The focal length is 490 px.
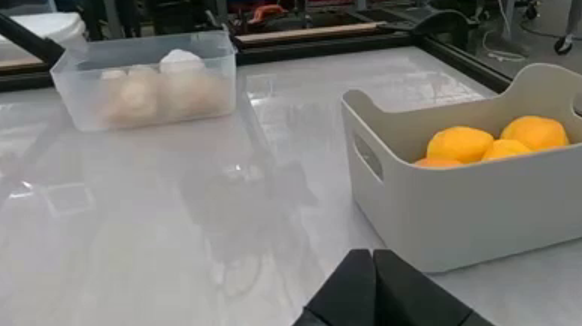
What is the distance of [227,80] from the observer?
548 mm

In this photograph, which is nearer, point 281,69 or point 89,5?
point 281,69

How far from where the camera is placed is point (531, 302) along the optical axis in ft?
0.895

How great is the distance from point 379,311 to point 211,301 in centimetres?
23.1

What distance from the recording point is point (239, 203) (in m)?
0.394

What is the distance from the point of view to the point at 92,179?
1.465ft

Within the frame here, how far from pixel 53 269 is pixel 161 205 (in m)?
0.093

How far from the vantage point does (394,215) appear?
295 mm

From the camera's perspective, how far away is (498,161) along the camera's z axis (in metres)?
0.257

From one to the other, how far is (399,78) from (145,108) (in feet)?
1.046

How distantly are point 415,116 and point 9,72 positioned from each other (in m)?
0.581

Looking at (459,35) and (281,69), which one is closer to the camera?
(281,69)

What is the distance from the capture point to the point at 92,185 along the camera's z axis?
43.8 cm

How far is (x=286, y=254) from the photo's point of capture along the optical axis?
1.089 feet

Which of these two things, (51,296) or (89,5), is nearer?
(51,296)

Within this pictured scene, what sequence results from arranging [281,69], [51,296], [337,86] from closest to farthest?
[51,296]
[337,86]
[281,69]

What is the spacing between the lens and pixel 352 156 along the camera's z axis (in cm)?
35.7

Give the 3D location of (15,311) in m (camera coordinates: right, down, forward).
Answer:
(-0.165, 0.090, 0.302)

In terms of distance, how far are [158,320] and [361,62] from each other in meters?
0.522

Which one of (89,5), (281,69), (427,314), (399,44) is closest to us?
(427,314)

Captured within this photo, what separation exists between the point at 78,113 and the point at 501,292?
44.9 cm

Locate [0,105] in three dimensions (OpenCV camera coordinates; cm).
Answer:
(-35.6, -7.0, 63.1)

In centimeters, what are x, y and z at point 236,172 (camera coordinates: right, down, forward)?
(-4.7, 0.8, 44.1)
